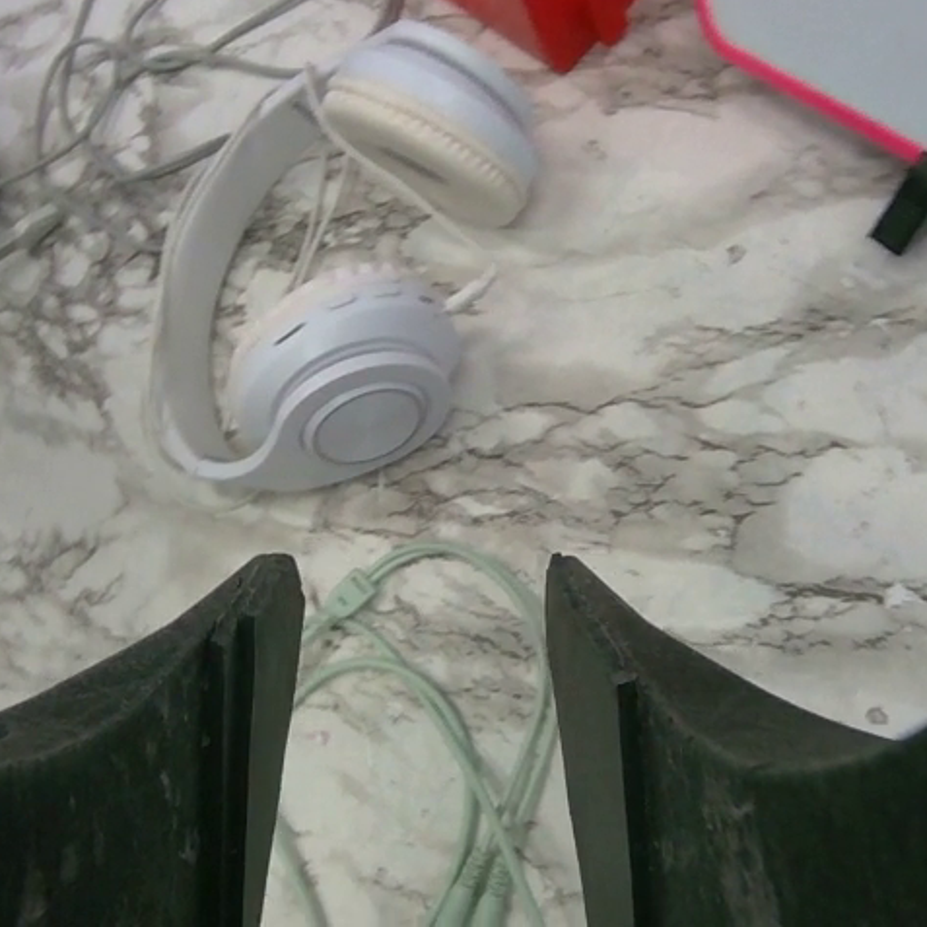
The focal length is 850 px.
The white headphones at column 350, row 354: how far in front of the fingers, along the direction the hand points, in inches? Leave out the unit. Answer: 5
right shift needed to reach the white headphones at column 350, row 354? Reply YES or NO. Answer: NO.
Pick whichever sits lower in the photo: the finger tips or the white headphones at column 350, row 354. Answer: The finger tips.
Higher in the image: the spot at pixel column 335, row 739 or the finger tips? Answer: The finger tips.
